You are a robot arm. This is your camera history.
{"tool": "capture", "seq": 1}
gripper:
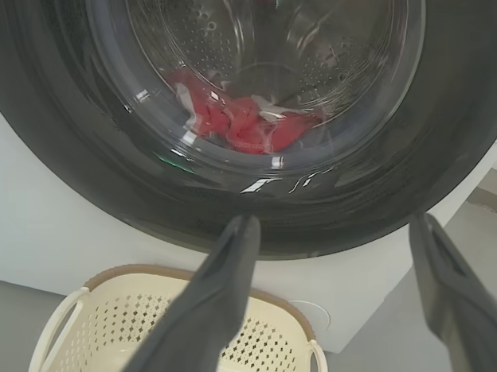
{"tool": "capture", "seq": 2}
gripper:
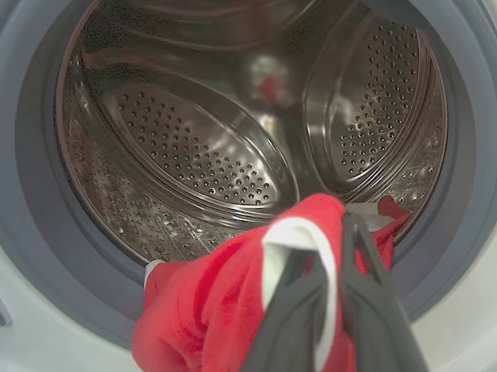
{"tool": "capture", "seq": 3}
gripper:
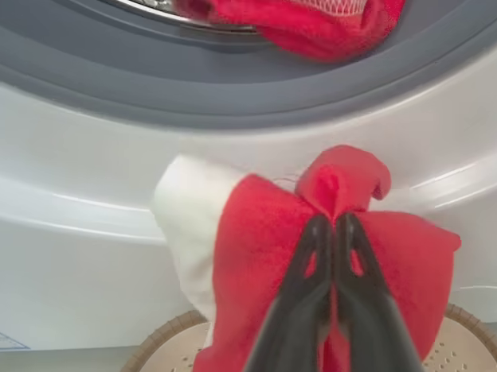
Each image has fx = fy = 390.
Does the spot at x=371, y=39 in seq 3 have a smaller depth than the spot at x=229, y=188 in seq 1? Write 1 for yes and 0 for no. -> 1
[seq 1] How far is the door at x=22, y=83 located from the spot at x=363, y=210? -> 13.3 inches.
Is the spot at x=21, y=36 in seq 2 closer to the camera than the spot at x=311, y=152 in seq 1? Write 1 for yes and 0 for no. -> 1
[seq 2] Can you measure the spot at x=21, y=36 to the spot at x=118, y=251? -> 7.6 inches.
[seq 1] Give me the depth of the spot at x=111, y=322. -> 21.7 inches.
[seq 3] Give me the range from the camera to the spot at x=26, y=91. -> 7.9 inches.
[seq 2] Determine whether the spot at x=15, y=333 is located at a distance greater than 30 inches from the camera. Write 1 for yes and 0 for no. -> 0
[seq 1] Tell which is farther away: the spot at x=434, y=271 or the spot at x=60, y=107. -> The spot at x=60, y=107.
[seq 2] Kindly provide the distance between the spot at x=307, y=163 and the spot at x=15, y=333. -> 16.7 inches.
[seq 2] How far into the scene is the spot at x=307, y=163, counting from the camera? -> 24.1 inches.
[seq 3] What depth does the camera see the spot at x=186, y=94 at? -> 7.7 inches.
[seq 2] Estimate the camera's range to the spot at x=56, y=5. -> 7.9 inches.
